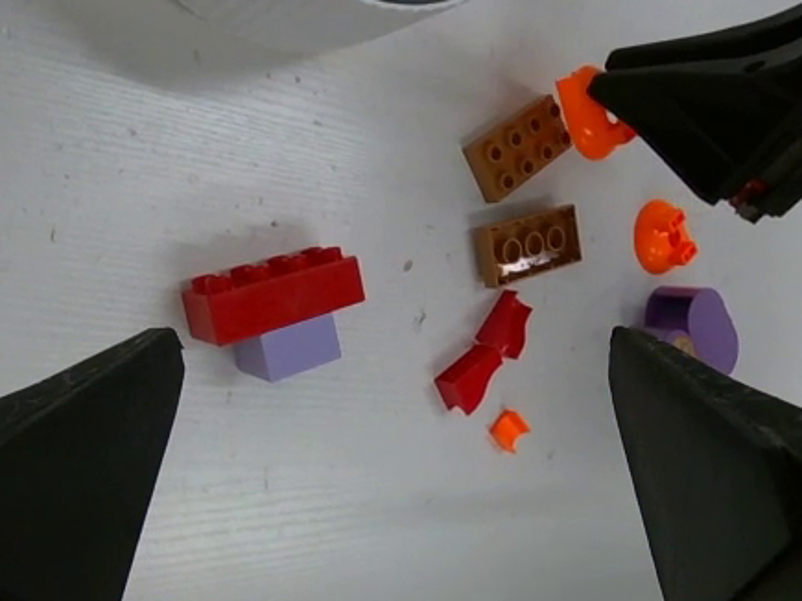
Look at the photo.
<question>From the camera's perspective, does the hand sit right or left of the red lego at [247, 301]?</question>
<answer>right</answer>
<question>If the camera-carrying gripper advances 4.8 centimetres, do the fingertips travel past the point even with the red lego at [247, 301]?</question>
<answer>no</answer>
